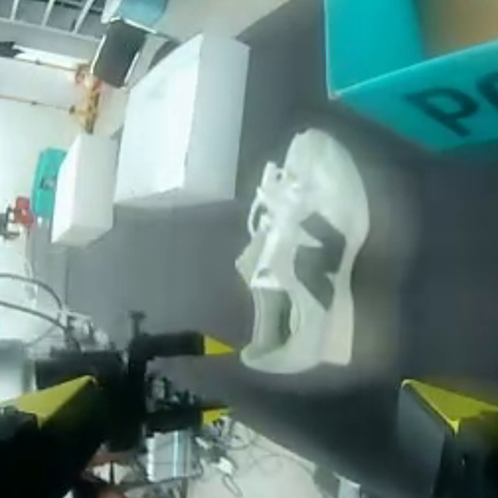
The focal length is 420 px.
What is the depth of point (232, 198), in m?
0.708
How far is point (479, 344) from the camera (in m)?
0.339
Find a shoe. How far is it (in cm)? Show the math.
Pixel: (309, 216)
Edges: (285, 372), (317, 131)
Apparent span = √((317 − 285)² + (372 − 131)²) = 243 px
Actual span ≈ 28.4 cm
Distance = focal length × actual span ÷ apparent span = 420 × 28.4 ÷ 243 = 49.1 cm
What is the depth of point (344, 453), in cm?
44.9
